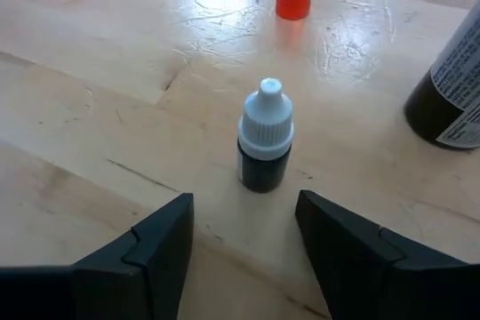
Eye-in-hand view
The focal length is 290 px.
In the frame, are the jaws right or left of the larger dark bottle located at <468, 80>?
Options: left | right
left
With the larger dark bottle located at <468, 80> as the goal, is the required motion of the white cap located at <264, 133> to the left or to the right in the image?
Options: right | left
right
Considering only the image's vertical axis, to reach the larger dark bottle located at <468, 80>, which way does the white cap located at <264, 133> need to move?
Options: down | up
up
